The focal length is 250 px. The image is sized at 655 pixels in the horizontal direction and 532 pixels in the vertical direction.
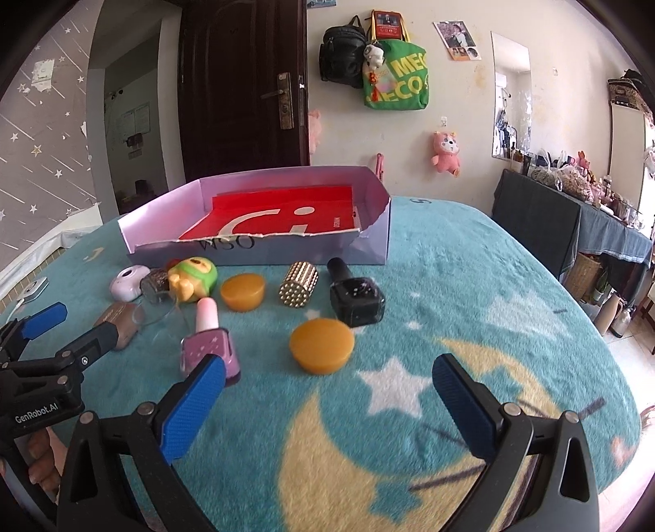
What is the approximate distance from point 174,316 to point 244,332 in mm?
70

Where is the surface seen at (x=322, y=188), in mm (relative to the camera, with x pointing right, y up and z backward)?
(-10, 156, -387)

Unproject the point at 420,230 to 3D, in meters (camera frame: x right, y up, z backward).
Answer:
(0.122, 0.071, -0.313)

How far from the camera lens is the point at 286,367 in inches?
5.60

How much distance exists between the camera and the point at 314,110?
105.3 centimetres

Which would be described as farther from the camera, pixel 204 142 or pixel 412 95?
pixel 204 142

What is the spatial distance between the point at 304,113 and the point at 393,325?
39.03 inches

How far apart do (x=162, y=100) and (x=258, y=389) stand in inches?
69.00

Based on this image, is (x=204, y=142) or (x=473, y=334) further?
(x=204, y=142)

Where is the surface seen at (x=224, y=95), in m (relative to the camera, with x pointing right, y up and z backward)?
(-0.483, 0.882, -0.852)

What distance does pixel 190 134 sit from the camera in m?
1.040

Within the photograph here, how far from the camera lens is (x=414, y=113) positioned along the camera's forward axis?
1010mm

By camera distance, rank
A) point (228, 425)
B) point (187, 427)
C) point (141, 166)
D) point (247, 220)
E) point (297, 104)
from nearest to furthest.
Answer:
point (187, 427), point (228, 425), point (247, 220), point (297, 104), point (141, 166)

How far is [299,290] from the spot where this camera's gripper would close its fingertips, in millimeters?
65

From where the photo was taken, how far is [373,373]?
0.137 m

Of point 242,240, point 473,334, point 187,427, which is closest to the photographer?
point 187,427

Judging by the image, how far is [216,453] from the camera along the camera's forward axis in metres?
0.093

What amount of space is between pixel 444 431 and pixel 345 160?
51.78 inches

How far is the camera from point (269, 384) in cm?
13.1

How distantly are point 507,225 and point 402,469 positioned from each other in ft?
4.753

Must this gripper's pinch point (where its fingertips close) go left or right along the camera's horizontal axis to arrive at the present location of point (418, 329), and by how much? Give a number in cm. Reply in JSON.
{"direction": "right", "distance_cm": 6.1}

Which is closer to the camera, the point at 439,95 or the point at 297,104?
the point at 297,104

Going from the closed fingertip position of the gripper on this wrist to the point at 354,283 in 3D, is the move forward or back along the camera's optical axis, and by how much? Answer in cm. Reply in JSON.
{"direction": "forward", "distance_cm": 5.1}

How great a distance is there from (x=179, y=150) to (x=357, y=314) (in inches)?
61.90

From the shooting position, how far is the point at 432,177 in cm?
119.2

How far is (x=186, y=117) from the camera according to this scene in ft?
3.238

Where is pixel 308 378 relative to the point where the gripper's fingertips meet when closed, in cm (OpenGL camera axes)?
(-1.2, -1.7, -0.6)
